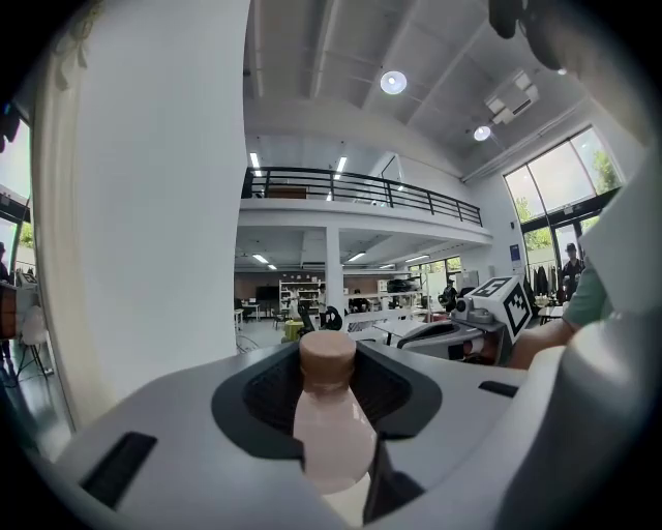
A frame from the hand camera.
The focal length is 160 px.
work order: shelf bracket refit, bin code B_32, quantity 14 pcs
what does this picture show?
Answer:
a gripper holding a pale pink bottle with a brown top inside a large white workspace with a railed upper level.
How far away from the viewer does the brown cap at pixel x=327, y=354 sit in centimetres?
Answer:
Depth: 9cm.
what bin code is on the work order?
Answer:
B_32
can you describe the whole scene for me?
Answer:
a gripper with grey and black jaws is holding a pale pink bottle with a brown top, seen through a round wide-angle lens. behind it is a bright, high-ceilinged workspace with white walls, a pillar, shelves and an upper level with a black railing. on the right there's another device with a black and white marker on it, part of someone's arm, and tall windows with a person standing near them.
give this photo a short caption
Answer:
gripper holding a pink bottle in a bright workshop
